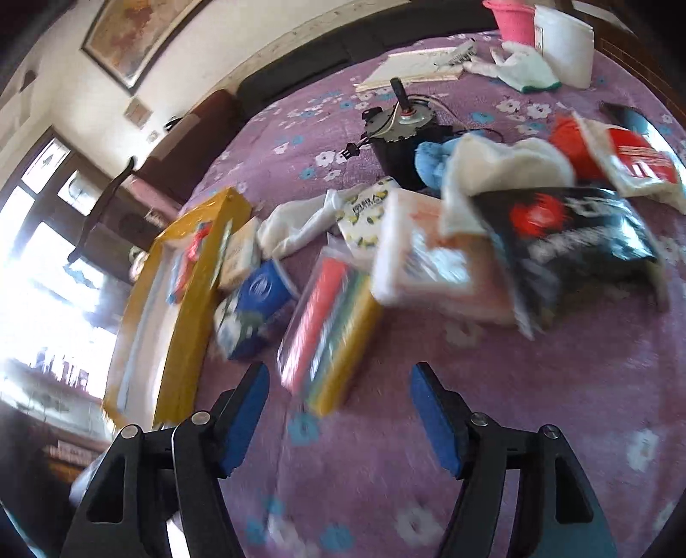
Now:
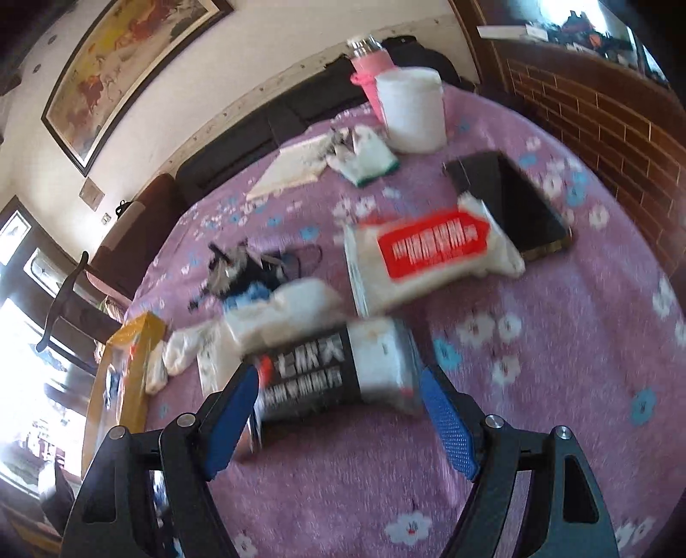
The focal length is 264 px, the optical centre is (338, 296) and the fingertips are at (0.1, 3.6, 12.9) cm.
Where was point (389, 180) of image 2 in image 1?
[554, 96]
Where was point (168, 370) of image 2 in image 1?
[266, 252]
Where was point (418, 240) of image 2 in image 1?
[635, 152]
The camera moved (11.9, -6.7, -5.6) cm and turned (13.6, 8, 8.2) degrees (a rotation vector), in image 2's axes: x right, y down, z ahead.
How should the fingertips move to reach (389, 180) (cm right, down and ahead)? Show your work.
Match in image 1: (554, 96)
Lens distortion: too large to triangulate
Depth by eye ≈ 28.3 cm
Right of the camera ≈ 5.9 cm
Down from the camera ≈ -13.5 cm
From the fingertips = (right, down, depth) - fingertips = (5.9, -13.5, 28.3) - (0.1, 3.6, 12.9) = (5.8, -17.1, 15.4) cm
Between the fingers? no
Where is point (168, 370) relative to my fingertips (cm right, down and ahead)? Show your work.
Match in image 1: (266, 252)
Lens distortion: too large to triangulate
Depth by eye ≈ 27.3 cm
Right of the camera ≈ -21.5 cm
Down from the camera ≈ 9.3 cm
From the fingertips = (right, down, depth) - fingertips = (-21.5, 9.3, 27.3) - (0.1, 3.6, 12.9) = (-21.6, 5.7, 14.4) cm
Between the fingers? no
